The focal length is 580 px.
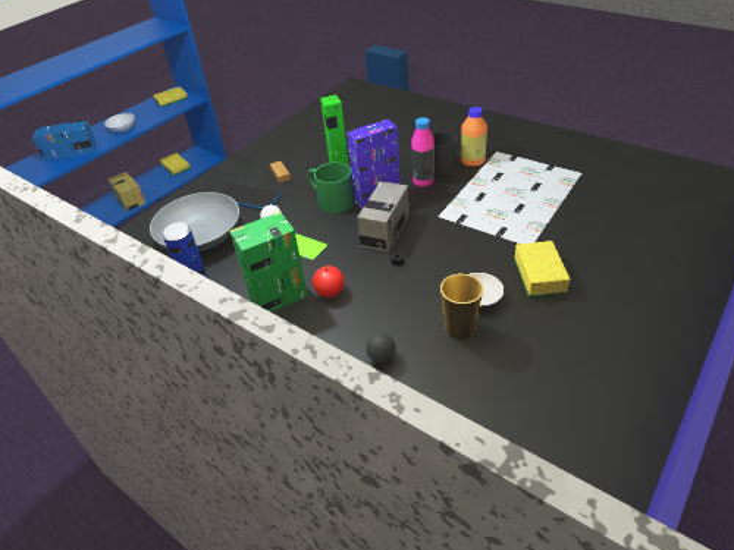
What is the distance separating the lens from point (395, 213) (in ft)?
3.876

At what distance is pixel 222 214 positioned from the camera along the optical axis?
130.8 centimetres

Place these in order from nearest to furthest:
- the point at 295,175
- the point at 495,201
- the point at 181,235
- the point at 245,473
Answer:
1. the point at 245,473
2. the point at 181,235
3. the point at 495,201
4. the point at 295,175

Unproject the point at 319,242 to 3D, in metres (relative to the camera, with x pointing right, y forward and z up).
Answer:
(-0.102, 1.230, 0.069)

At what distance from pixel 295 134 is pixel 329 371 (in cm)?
131.7

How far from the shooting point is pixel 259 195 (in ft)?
4.468

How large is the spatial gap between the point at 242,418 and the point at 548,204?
95.2 centimetres

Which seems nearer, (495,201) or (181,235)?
(181,235)

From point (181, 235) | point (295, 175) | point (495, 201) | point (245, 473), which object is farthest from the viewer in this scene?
point (295, 175)

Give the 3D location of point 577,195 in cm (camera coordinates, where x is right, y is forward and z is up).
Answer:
(46.2, 128.0, 17.4)

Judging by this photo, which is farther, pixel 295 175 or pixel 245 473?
pixel 295 175

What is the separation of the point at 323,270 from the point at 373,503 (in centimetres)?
68.0

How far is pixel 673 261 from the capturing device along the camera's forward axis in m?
1.110

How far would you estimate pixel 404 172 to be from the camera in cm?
140.1

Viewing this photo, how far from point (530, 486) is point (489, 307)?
783 mm

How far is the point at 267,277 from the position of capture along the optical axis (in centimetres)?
103.9

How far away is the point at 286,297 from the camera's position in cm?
109.0

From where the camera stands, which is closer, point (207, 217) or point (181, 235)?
point (181, 235)

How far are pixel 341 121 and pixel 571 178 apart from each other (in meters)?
0.543

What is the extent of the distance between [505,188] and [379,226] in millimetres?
350

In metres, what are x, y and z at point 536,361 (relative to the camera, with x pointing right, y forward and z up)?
(0.278, 0.966, -0.142)

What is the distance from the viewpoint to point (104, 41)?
184.4 cm

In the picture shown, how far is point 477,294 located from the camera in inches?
38.53
